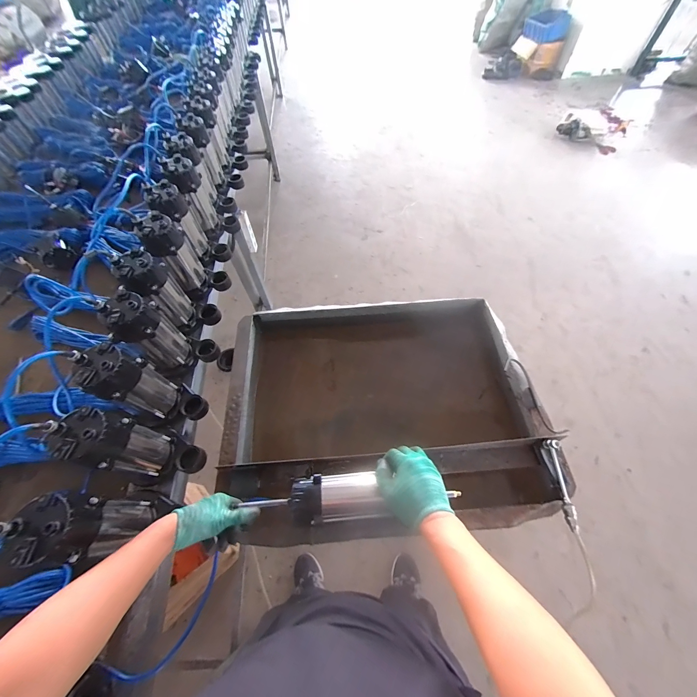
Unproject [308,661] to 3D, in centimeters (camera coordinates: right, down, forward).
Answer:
(-3.9, 30.6, 29.4)

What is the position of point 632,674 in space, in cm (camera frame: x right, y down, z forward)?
(103.4, 118.6, 109.6)

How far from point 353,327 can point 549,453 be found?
2.054ft

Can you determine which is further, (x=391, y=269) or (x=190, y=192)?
(x=391, y=269)

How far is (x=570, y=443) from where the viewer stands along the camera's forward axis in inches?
59.21

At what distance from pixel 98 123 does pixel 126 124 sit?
1.124 feet

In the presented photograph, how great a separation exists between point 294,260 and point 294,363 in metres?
1.434

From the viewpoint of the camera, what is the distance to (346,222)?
2312 millimetres

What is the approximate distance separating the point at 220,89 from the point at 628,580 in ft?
8.777

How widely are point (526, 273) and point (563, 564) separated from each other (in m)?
1.706

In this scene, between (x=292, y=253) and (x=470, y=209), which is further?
(x=470, y=209)

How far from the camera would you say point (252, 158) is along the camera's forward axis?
2119 millimetres

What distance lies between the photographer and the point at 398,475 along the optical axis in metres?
0.479

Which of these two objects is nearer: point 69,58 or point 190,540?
point 190,540

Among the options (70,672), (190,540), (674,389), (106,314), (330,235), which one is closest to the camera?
(70,672)

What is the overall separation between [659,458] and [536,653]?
69.00 inches

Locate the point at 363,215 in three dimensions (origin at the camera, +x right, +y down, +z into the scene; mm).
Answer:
(115, -1043, 2354)

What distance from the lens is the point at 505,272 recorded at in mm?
2131

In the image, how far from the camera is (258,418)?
0.882m

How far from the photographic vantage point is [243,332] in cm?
85.8

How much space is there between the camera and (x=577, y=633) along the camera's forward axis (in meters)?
1.169

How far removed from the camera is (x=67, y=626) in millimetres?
342

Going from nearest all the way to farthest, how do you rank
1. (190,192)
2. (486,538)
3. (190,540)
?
(190,540)
(190,192)
(486,538)
